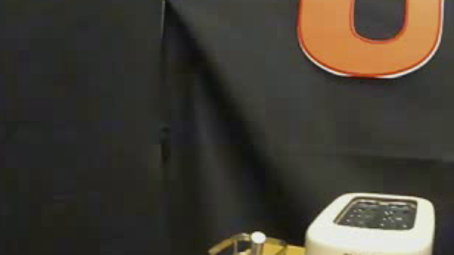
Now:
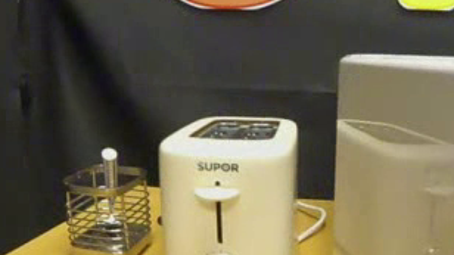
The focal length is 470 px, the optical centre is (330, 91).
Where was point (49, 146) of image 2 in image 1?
[187, 203]
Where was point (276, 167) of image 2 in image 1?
out of view
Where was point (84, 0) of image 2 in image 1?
[225, 61]
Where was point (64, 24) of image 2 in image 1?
[204, 82]
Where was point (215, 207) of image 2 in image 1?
out of view
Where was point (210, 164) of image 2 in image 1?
out of view
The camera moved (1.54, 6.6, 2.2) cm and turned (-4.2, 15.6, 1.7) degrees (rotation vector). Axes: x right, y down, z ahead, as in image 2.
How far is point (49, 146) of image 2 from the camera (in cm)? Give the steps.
Same point in image 1: (187, 203)
Lens distortion: too large to triangulate
Estimated depth ≈ 72.6 cm
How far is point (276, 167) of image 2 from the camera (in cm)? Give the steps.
Same point in image 1: out of view, so can't triangulate
Estimated depth ≈ 37.9 cm
